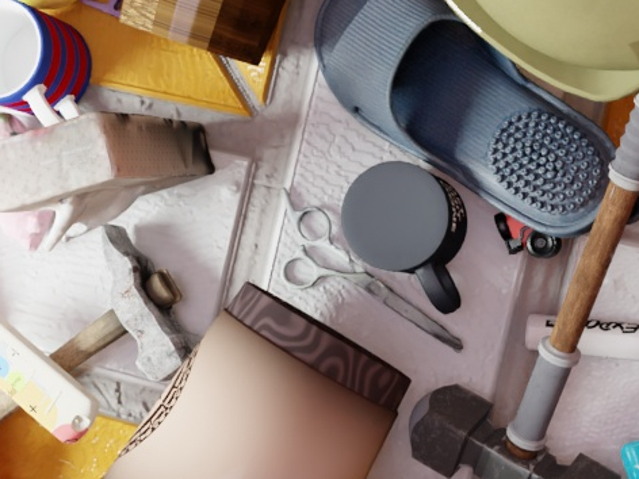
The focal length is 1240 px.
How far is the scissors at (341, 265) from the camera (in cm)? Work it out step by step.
Edge pixels: (285, 192), (444, 345)
Real span across the view ≈ 15.4 cm
Span in the image = sqrt((444 - 285)^2 + (345 - 192)^2) = 221 px
Depth = focal length * real span / span in the image = 1240 * 15.4 / 221 = 86.4 cm
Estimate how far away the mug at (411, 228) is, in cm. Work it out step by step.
Edge pixels: (438, 176), (438, 311)
Real span across the view ≈ 9.0 cm
Span in the image = 311 - 176 = 135 px
Depth = focal length * real span / span in the image = 1240 * 9.0 / 135 = 82.7 cm
